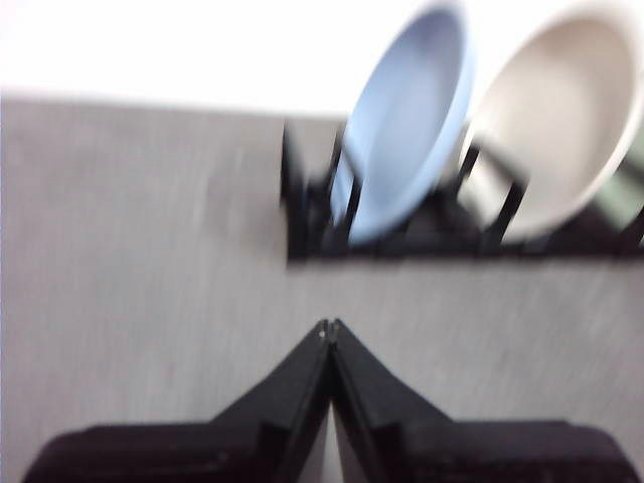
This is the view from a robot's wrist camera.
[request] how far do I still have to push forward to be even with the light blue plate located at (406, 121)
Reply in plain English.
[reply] About 32.8 centimetres along the axis.
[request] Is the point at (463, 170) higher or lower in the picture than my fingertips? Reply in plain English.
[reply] In the picture, the point at (463, 170) appears higher than the fingertips.
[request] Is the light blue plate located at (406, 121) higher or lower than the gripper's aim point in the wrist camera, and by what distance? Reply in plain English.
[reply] Approximately 2.8 centimetres up.
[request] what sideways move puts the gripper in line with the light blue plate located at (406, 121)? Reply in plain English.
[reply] 6.9 centimetres right or so.
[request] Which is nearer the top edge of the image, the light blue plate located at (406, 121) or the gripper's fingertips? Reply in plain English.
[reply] The light blue plate located at (406, 121) is closer to the top edge than the gripper's fingertips.
